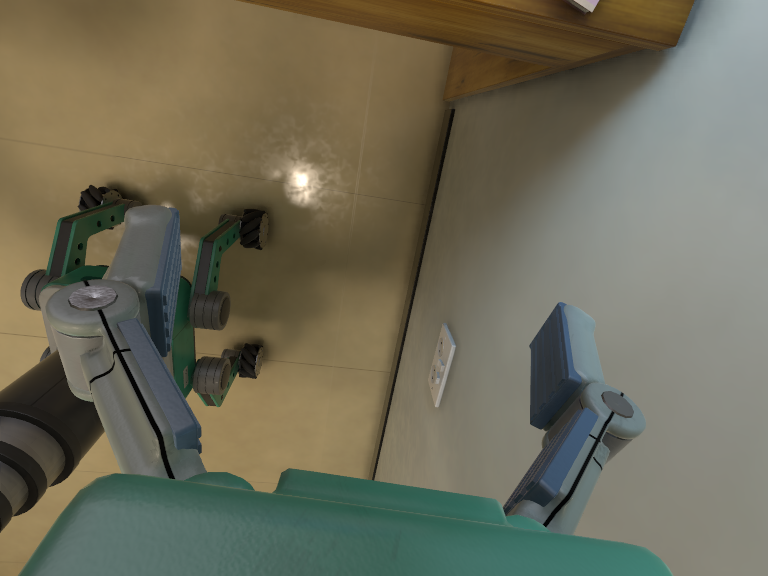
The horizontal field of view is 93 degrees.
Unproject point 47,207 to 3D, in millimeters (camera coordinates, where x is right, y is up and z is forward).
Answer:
(-928, 222, 1007)

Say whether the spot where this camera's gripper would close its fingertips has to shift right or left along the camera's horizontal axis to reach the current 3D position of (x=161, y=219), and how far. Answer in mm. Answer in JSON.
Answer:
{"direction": "left", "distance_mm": 59}

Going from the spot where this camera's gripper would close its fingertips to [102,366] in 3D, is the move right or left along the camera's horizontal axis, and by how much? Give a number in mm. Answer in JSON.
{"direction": "left", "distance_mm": 50}

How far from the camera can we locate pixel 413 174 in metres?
1.025

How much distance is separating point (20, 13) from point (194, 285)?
745 millimetres

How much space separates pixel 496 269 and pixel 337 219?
0.634m

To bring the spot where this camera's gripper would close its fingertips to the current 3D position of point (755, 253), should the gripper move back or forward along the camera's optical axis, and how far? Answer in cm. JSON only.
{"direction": "forward", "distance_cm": 7.3}

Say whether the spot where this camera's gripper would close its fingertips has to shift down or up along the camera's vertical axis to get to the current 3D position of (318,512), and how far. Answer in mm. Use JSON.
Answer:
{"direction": "down", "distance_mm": 26}

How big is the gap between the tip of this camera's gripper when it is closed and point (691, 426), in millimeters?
230

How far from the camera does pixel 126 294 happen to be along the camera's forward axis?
77mm

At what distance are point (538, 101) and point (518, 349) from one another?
0.319 metres

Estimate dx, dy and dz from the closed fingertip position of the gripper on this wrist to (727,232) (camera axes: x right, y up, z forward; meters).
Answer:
(0.206, 0.032, 0.089)

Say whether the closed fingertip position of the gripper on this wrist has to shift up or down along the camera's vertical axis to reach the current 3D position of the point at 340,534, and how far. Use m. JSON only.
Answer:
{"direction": "down", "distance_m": 0.027}

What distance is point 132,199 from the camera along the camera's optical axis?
1011 mm

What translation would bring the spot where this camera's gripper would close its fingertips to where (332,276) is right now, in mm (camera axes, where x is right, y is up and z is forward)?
(-157, 35, 1010)

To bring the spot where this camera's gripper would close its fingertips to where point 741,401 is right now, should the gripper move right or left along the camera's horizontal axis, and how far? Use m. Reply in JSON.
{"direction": "right", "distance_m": 0.196}

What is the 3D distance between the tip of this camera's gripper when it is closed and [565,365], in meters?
0.063

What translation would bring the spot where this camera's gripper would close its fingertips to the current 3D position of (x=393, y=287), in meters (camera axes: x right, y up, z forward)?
(0.033, 0.001, 1.037)

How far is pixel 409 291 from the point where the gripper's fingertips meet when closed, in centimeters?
100.7

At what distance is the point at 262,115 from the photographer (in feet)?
3.098
